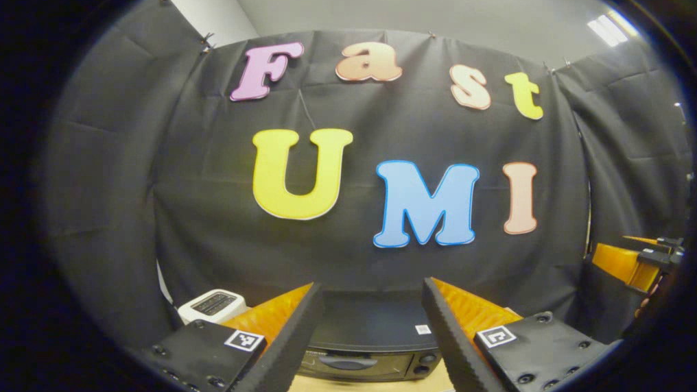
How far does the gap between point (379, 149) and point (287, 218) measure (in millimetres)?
393

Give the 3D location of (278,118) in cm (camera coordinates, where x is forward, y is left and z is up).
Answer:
(72.4, 26.1, 31.7)

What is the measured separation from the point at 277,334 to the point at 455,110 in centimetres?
87.1

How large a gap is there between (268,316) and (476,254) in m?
0.777

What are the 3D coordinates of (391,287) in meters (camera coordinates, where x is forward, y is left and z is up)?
(0.674, -0.138, -0.354)

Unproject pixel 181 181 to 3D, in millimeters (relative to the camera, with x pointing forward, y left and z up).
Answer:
(683, 667, 56)

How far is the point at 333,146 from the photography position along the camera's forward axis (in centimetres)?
69.9

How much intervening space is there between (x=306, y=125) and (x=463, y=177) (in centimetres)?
58.2

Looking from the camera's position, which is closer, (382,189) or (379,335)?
(379,335)

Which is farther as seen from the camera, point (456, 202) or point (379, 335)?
point (456, 202)

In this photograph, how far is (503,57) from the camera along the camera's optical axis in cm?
70.3

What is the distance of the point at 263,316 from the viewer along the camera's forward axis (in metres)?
0.098

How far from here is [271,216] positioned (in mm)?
686

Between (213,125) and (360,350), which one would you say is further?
(213,125)

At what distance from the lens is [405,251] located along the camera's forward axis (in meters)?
0.672

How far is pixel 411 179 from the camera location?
676mm

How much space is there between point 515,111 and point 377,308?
3.393 feet

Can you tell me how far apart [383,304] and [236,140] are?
79.4 cm

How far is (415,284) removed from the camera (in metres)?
0.671

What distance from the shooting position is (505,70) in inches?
27.67

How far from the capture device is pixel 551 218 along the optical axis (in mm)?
656
